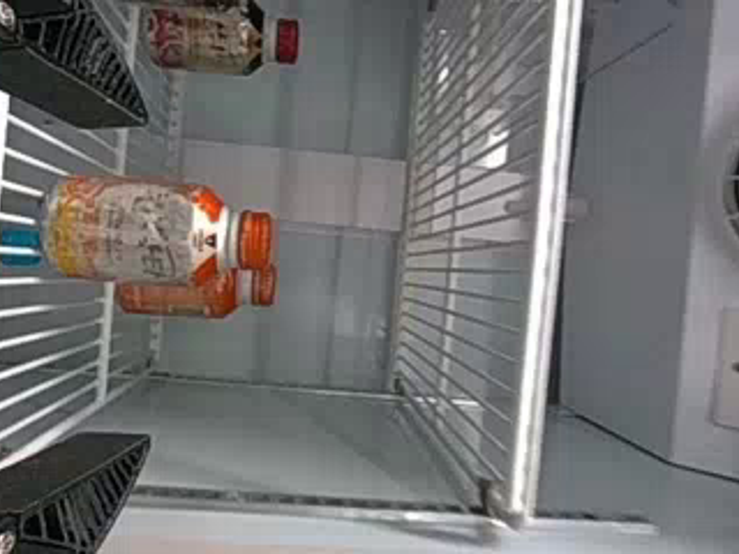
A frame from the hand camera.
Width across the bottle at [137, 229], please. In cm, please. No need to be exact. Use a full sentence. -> The breadth of the bottle at [137, 229] is about 6 centimetres.
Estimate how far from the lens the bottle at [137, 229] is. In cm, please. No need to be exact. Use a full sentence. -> Looking through the camera, the bottle at [137, 229] is about 29 centimetres away.
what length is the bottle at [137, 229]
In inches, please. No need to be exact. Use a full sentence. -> Tip to tip, the bottle at [137, 229] measures about 5 inches.
